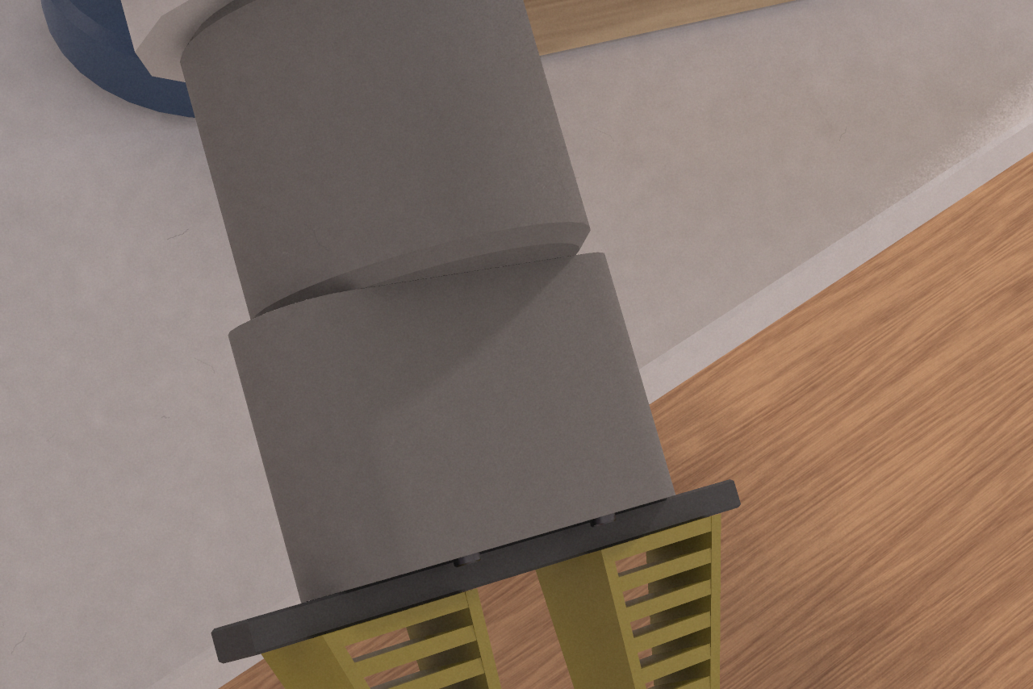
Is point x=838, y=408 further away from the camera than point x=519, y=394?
Yes.

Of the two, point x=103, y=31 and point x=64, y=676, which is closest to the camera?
point x=64, y=676

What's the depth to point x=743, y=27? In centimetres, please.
75.9

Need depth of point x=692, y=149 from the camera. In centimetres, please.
72.2

